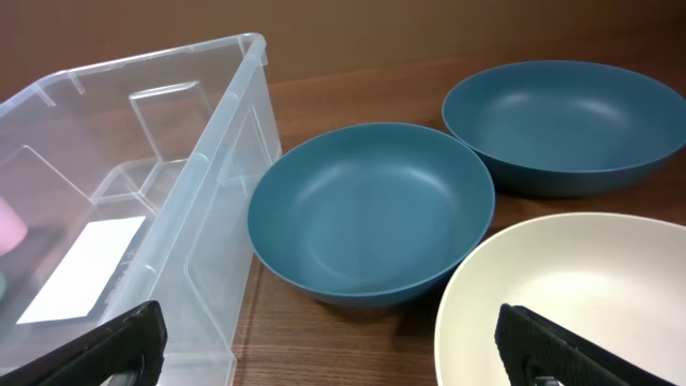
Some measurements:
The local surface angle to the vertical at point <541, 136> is 88 deg.
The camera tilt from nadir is 49 deg.
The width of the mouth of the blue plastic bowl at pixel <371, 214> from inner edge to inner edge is 188 mm.
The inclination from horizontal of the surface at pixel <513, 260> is 62 deg.
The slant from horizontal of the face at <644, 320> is 4 deg.
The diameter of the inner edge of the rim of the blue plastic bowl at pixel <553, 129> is 191 mm.
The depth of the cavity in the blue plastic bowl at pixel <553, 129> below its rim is 45 mm.
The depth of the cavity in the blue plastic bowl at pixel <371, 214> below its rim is 50 mm.
